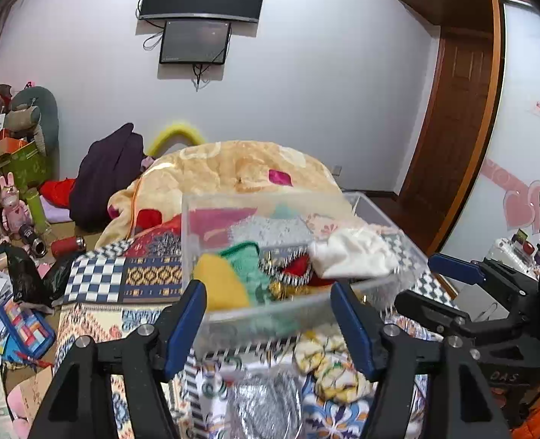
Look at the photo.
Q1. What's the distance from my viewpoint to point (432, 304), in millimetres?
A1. 111 millimetres

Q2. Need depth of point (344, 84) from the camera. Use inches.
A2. 58.9 inches

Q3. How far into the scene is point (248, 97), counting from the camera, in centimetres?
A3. 138.3 centimetres

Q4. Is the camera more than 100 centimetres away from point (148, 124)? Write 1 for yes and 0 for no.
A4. 1

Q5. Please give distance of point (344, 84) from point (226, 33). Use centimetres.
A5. 94.1 centimetres

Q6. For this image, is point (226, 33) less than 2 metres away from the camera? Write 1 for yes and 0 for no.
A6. 1

